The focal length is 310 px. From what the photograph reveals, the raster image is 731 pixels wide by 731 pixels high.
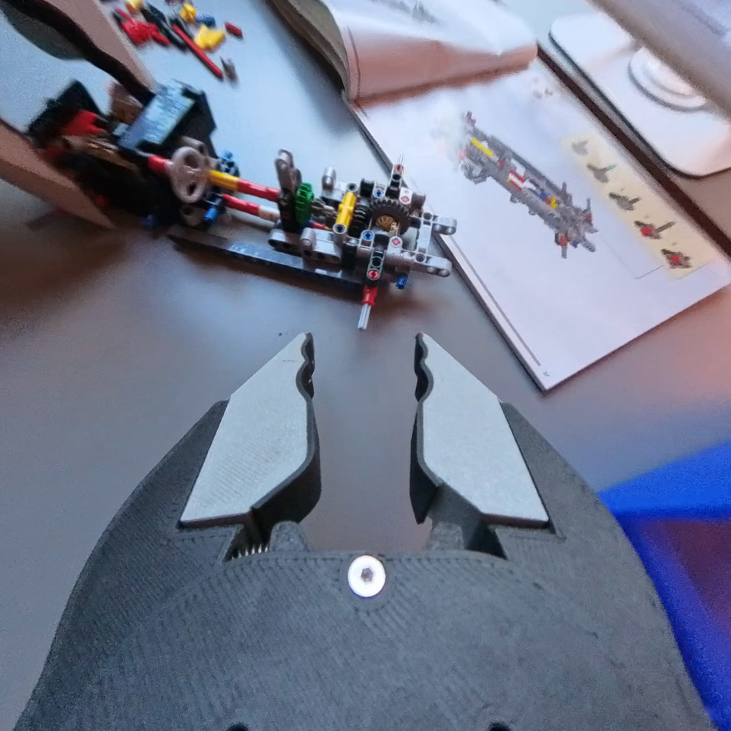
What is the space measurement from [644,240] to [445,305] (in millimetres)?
173

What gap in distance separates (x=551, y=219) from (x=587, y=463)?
0.567ft

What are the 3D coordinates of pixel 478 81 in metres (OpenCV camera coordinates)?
(0.100, -0.250, 0.270)

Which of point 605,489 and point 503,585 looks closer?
point 503,585

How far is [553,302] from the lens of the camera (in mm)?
203

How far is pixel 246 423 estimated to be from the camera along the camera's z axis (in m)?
0.084

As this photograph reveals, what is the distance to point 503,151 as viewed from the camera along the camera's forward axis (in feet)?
0.802

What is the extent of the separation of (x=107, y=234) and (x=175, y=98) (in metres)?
0.085

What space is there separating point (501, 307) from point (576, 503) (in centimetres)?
15.4

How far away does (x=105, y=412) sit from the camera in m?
0.151

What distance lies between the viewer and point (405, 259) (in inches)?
6.68

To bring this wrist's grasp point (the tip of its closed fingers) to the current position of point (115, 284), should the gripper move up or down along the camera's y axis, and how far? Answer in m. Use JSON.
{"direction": "up", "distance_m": 0.031}

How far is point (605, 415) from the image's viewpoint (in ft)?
0.605

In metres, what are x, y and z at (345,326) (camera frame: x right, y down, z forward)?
(-0.012, -0.023, 0.182)

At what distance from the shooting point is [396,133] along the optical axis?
0.774 feet

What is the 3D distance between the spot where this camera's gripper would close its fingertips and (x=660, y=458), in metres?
0.188

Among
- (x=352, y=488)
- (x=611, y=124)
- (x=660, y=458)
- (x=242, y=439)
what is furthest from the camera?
(x=611, y=124)

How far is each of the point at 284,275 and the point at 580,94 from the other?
34.3 cm

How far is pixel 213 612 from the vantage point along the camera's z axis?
0.046m

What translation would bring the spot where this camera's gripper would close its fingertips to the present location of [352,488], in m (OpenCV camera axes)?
(-0.006, 0.076, 0.001)

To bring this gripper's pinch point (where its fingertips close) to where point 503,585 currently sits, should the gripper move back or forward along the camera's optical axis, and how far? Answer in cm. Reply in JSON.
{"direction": "back", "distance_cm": 10.4}

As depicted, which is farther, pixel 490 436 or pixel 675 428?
pixel 675 428

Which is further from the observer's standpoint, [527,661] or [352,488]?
[352,488]

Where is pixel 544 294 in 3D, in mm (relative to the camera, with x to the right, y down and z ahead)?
(119, -47, 204)

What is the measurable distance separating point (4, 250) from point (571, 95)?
1.482 ft

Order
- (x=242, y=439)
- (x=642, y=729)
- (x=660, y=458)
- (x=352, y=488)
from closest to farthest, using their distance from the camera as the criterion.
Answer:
(x=642, y=729), (x=242, y=439), (x=352, y=488), (x=660, y=458)

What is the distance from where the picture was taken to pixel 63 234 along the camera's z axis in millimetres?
178
